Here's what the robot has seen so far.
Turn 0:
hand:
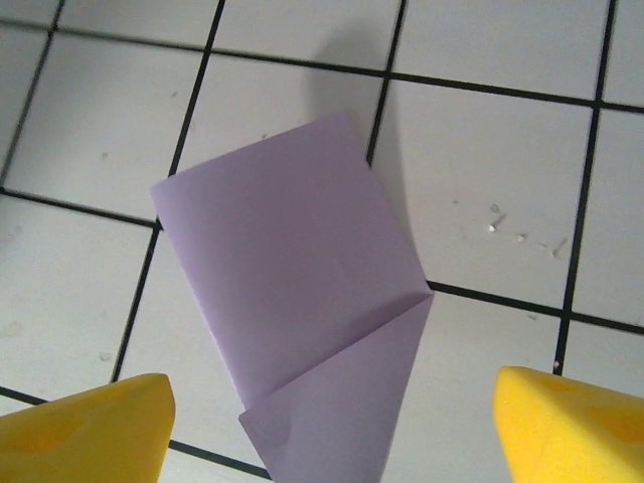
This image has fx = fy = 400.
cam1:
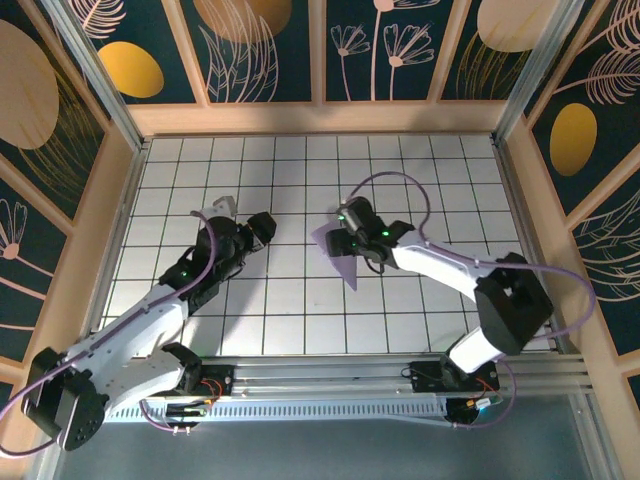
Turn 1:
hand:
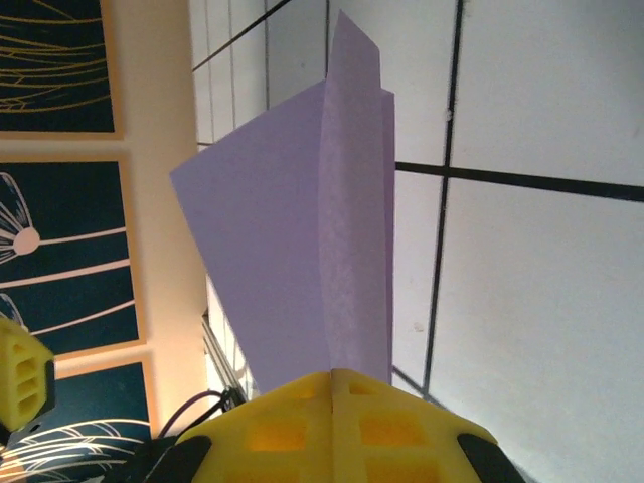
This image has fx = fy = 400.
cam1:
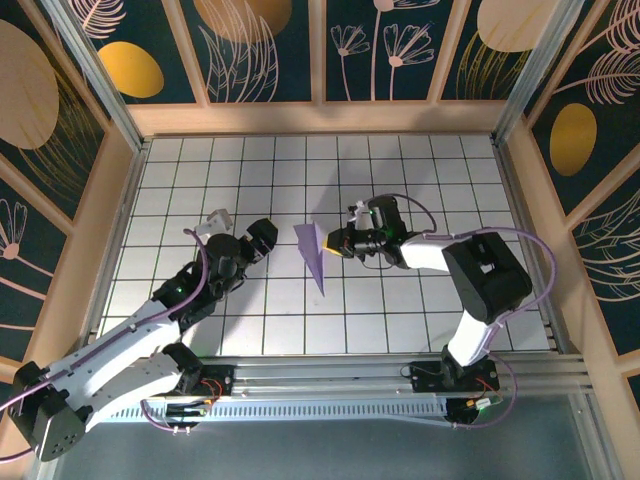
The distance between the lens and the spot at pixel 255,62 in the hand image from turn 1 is 32.9 cm.
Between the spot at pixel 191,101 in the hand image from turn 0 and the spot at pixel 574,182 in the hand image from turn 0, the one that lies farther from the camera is the spot at pixel 191,101 in the hand image from turn 0.
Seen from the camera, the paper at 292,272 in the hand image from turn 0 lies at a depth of 18.0 cm.
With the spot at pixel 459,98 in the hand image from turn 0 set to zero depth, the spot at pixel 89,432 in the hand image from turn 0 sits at -12.8 cm.
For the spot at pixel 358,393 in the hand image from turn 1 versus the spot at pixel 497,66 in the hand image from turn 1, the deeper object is the spot at pixel 497,66 in the hand image from turn 1.
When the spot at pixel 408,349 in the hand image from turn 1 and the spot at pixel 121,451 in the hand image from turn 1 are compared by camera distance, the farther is the spot at pixel 121,451 in the hand image from turn 1.
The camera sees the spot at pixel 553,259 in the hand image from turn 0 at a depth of 17.8 cm.
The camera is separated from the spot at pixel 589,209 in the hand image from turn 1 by 10.8 cm.
